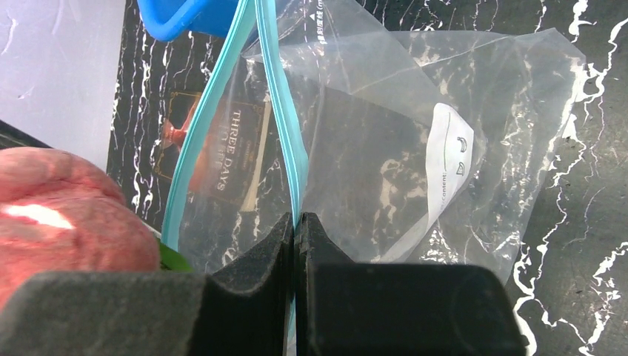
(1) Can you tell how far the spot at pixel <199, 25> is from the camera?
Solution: ~33.3 cm
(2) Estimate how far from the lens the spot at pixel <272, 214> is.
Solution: ~40.9 cm
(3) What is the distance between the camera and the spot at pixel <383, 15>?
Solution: ~33.2 cm
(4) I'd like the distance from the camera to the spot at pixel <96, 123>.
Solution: ~64.3 cm
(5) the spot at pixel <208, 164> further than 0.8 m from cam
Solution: nope
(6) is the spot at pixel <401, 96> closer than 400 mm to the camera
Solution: yep
